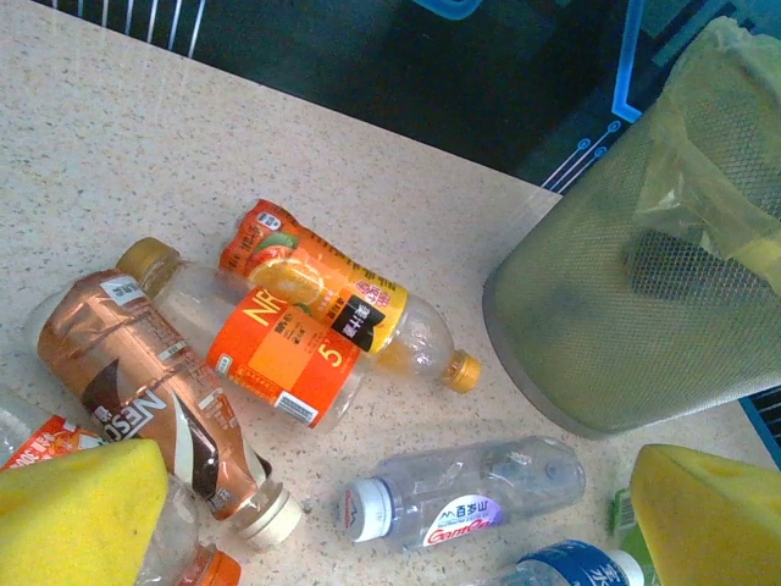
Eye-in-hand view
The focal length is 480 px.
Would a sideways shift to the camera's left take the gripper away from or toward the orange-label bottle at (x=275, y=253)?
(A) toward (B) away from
A
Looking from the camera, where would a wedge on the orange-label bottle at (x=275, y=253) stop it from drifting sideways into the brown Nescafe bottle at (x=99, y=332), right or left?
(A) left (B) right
A
